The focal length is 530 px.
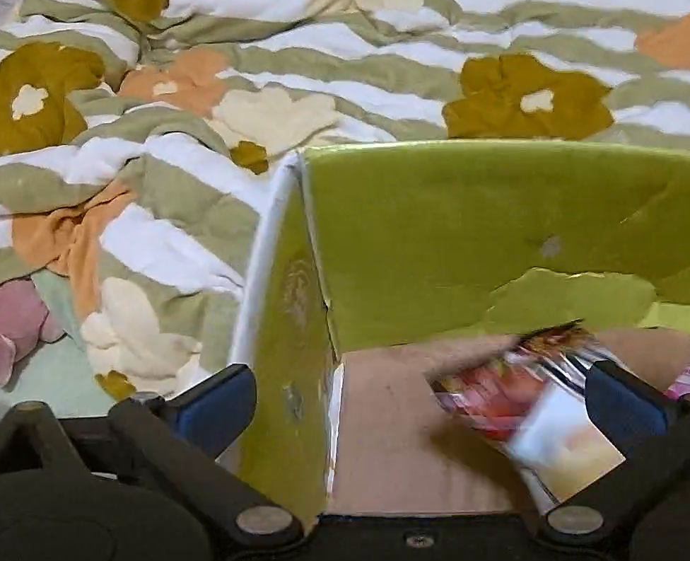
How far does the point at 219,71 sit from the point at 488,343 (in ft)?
2.125

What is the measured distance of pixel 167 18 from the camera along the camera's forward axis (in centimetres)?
81.2

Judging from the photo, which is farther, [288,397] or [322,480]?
[322,480]

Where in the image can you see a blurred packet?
[522, 394]

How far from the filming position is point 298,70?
736 millimetres

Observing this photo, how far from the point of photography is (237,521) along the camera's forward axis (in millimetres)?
64

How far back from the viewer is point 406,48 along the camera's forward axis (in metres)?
0.755

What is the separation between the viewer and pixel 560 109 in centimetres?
64.1

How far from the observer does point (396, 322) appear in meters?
0.274

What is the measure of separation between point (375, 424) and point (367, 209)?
4.35 inches

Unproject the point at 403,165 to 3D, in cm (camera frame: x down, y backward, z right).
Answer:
(-4.7, -21.3, 2.4)

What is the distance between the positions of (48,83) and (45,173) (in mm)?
225

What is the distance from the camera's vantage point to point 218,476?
0.246 feet

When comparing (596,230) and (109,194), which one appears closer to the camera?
(596,230)

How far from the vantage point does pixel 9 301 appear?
0.533 metres

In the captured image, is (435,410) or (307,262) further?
(435,410)

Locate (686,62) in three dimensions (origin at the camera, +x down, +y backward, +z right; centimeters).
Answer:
(-35.6, -67.8, 55.2)
